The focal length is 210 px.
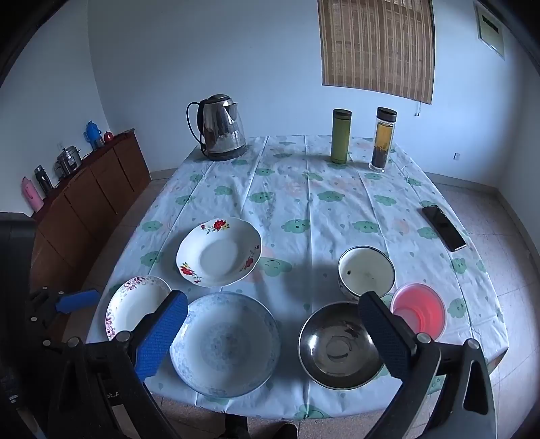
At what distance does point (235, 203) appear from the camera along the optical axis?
548mm

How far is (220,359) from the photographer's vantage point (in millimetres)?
278

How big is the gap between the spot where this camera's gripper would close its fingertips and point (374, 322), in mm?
65

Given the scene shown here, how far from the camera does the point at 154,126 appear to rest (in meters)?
1.913

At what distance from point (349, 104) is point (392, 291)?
191.1 cm

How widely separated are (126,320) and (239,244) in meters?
0.302

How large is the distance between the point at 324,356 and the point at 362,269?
188 millimetres

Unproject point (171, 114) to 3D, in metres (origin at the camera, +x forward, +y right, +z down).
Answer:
(1.818, -1.108, -1.299)

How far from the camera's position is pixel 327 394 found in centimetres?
23.1

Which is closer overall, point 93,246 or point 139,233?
point 139,233

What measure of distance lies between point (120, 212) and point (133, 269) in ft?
6.655

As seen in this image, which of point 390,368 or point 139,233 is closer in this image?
point 390,368

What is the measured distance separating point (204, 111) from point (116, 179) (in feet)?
6.065

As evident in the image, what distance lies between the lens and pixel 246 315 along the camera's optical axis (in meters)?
0.325

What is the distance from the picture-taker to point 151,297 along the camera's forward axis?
0.366 m

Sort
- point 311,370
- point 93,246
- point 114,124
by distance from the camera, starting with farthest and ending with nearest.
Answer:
point 114,124
point 93,246
point 311,370

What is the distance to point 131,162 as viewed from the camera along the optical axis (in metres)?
1.970

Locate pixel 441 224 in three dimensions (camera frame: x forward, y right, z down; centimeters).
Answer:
(43.2, 46.7, -2.2)

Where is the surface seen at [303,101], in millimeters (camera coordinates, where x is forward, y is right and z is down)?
(1660, 298, -1241)

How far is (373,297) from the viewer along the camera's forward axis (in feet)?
0.318

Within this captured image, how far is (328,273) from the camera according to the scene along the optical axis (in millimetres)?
382

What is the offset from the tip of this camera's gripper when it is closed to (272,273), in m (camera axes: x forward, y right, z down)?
(0.261, 0.000, 0.041)

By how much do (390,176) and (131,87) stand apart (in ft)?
8.708

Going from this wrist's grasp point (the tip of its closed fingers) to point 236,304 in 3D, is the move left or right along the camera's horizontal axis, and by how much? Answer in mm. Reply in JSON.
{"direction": "left", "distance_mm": 61}

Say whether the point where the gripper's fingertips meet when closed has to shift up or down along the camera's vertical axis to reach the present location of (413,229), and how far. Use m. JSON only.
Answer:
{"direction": "up", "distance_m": 0.045}

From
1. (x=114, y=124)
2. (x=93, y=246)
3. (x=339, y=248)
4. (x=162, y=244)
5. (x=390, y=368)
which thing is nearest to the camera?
(x=390, y=368)
